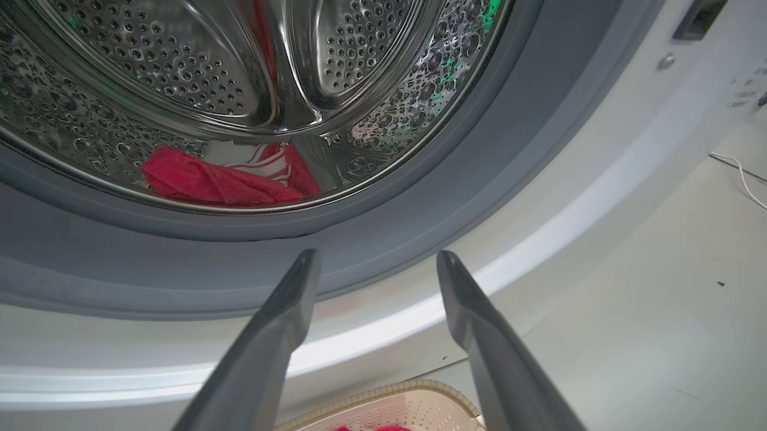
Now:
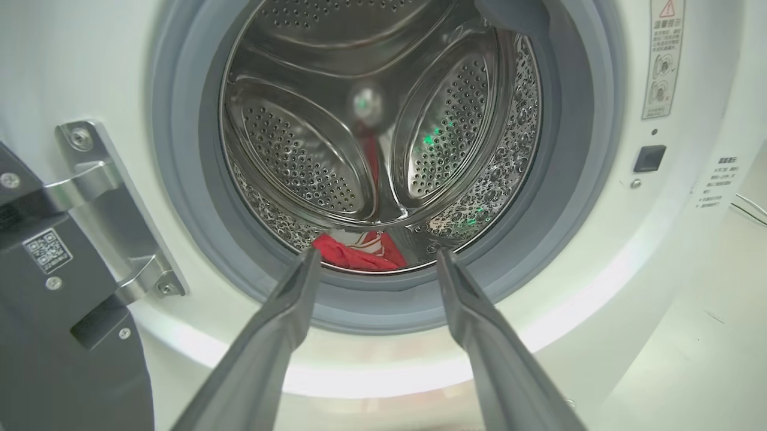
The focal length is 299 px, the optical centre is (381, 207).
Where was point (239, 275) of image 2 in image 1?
out of view
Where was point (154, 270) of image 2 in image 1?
out of view
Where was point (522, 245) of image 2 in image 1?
[485, 161]
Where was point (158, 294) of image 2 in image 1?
out of view
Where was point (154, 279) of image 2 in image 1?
out of view
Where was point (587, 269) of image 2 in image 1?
[561, 191]
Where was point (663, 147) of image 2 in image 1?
[722, 0]
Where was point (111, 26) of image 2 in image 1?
out of view
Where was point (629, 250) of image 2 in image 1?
[620, 164]
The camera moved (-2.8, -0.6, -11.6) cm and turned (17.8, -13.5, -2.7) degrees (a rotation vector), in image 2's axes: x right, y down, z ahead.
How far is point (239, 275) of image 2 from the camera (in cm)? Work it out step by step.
Match in image 1: out of view, so can't triangulate
Depth ≈ 23.6 cm
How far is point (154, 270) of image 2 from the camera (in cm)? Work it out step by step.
Match in image 1: out of view, so can't triangulate
Depth ≈ 21.2 cm
